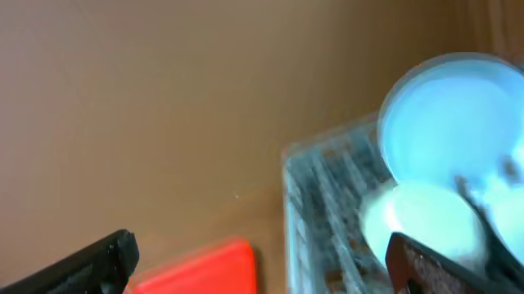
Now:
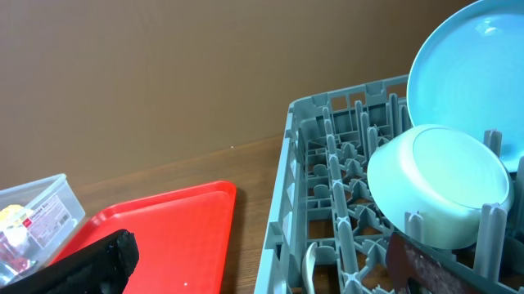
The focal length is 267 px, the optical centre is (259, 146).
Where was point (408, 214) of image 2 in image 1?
hidden
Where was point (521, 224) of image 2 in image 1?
[498, 256]
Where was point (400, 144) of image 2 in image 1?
[384, 206]
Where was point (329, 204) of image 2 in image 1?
[339, 254]
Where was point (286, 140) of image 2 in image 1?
[290, 203]
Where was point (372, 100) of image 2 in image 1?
[357, 146]
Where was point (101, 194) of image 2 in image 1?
hidden
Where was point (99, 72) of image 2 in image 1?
[109, 159]
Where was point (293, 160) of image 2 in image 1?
[299, 220]
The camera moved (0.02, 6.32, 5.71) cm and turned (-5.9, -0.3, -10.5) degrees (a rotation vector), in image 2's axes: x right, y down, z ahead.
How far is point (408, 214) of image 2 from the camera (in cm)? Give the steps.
In image 1: hidden, so can't triangulate
Estimated depth ≈ 20.7 cm
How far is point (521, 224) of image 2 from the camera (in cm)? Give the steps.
In image 1: (498, 256)
Lens distortion: small
Corrected for the turn = (498, 256) rotated by (5.9, 0.3, 10.5) degrees = (469, 265)
Shift in x = 469 - 521 = -52 px
Pixels from centre = 469 - 259 = 210 px
Depth = (focal length · move right - pixels from centre · move ahead) / shift = (267 · 0.02 - 210 · 5.71) / (-52) = (5.34 - 1199.1) / (-52) = -1193.76 / (-52) = 23.0 cm
